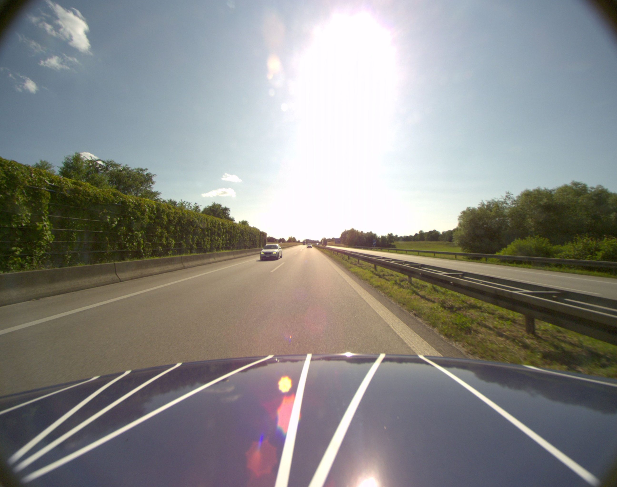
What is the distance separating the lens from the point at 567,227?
32624 mm

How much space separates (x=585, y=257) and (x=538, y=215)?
27.8m

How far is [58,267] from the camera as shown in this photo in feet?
30.1

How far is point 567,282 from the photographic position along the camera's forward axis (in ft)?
31.4

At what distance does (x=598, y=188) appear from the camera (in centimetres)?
3646

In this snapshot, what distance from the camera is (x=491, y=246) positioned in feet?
113

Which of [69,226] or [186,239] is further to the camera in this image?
[186,239]

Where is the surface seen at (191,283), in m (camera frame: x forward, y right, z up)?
(9.75, -5.31, -1.67)

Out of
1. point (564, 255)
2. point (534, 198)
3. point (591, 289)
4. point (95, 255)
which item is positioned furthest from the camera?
point (534, 198)

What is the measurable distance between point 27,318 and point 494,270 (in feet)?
66.0

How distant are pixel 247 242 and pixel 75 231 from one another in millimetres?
26324

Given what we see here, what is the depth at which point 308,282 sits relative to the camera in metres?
9.15

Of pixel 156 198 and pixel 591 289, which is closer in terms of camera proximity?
pixel 591 289

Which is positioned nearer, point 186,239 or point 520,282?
point 520,282

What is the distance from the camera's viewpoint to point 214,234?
76.0 ft

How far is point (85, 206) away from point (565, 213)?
181 ft

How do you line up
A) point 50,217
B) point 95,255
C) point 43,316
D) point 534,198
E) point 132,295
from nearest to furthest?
point 43,316
point 132,295
point 50,217
point 95,255
point 534,198

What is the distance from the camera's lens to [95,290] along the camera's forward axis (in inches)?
335

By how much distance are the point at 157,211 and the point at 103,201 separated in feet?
12.5

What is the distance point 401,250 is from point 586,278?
84.6 feet

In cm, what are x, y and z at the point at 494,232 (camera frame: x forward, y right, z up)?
(3654, 3110, 217)

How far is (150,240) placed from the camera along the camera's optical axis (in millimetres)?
14002

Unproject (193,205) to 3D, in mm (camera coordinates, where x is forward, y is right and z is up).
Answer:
(68304, -36576, 12613)
